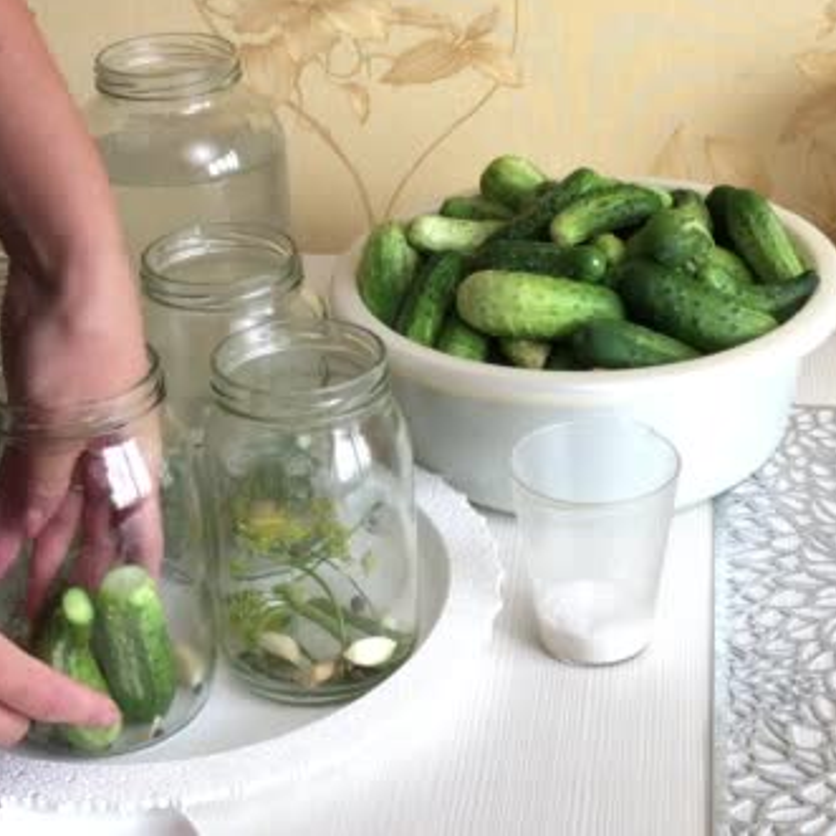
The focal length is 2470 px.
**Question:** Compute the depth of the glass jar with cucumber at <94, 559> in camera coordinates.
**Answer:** The scene depth at the glass jar with cucumber at <94, 559> is 127 cm.

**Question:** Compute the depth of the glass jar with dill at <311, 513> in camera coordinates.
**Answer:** Along the camera's viewing axis, the glass jar with dill at <311, 513> is 132 cm out.

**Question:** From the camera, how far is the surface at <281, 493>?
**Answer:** Seen from the camera, the surface at <281, 493> lies at a depth of 132 cm.

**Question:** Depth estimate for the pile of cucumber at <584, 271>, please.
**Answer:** From the lens, the pile of cucumber at <584, 271> is about 144 cm away.

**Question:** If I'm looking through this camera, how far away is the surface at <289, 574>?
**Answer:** The depth of the surface at <289, 574> is 133 cm.

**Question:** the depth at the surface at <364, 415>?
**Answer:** From the viewpoint of this photo, the surface at <364, 415> is 131 cm away.

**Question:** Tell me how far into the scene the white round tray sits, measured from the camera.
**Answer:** From the viewpoint of this photo, the white round tray is 130 cm away.

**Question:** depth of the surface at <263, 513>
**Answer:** The camera sees the surface at <263, 513> at a depth of 132 cm.

